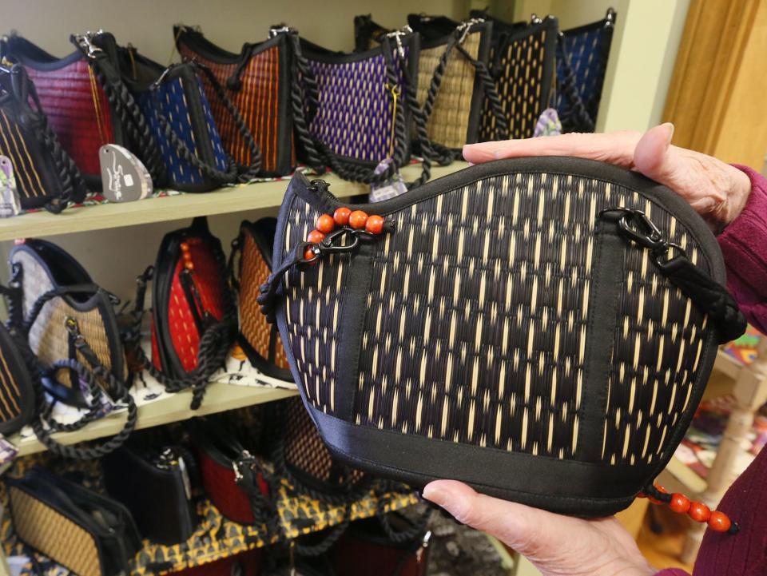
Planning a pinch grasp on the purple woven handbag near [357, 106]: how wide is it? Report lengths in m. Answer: 0.183m.
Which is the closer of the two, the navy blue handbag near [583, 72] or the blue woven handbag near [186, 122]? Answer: The blue woven handbag.
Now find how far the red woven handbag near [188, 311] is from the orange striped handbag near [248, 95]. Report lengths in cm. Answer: 23.8cm.
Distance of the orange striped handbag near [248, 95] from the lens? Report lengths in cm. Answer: 73.6cm.
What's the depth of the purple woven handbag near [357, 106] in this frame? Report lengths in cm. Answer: 75.5cm.
